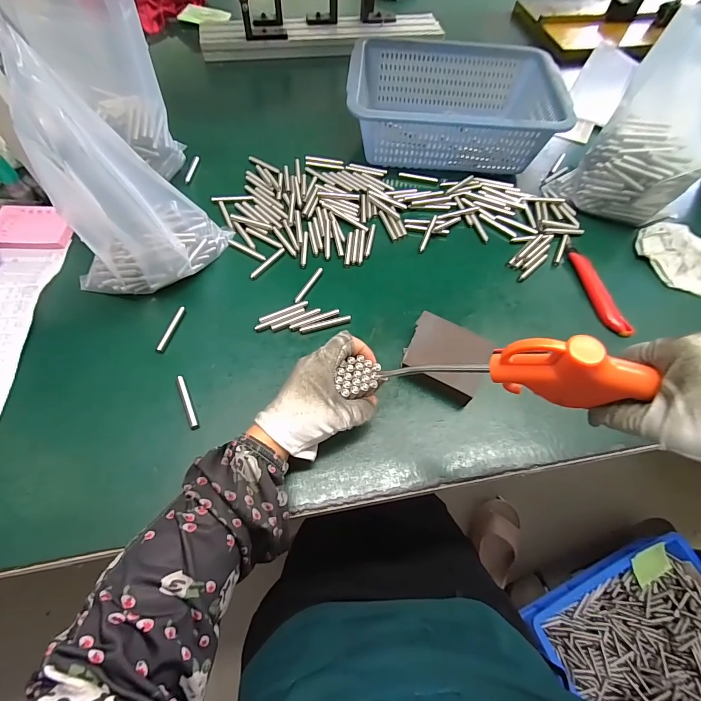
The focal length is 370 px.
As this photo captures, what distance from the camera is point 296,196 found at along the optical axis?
1.703 feet

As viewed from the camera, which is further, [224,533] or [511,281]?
[511,281]

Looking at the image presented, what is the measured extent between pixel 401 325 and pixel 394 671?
0.31m

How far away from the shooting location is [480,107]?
658 millimetres

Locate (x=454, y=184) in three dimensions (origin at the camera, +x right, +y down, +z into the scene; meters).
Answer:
(0.153, -0.245, 0.544)

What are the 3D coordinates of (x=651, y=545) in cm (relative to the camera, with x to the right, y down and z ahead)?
(69.0, 44.8, 84.5)

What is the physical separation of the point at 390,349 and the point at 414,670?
0.28 metres

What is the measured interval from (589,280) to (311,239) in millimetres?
352

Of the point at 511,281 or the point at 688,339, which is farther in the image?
the point at 511,281

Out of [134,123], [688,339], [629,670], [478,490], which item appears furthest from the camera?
[478,490]

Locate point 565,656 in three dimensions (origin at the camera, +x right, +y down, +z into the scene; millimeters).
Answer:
(459, 652, 786)

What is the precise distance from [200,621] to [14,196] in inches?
23.12

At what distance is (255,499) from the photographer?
27.3cm

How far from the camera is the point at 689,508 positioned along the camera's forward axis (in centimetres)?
112.3

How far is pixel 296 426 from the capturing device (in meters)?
0.30

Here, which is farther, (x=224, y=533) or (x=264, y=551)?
(x=264, y=551)

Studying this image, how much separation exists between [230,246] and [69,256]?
20.0 cm

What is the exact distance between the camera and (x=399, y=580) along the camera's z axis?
53.2 cm

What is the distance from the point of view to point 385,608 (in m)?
0.41

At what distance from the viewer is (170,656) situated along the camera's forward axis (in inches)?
8.73

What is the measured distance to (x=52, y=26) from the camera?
62.3cm

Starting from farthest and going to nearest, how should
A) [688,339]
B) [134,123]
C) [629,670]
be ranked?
[629,670] → [134,123] → [688,339]

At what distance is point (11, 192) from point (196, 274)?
0.29 metres
